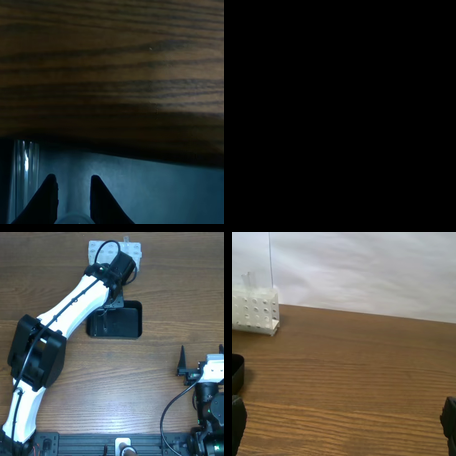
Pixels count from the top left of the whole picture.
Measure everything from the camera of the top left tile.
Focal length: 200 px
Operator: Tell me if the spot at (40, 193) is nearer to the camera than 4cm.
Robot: No
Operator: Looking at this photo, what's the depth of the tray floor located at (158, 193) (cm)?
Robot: 15.6cm
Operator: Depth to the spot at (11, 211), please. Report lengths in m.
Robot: 0.140m
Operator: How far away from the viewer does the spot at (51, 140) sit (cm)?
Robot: 14.1cm
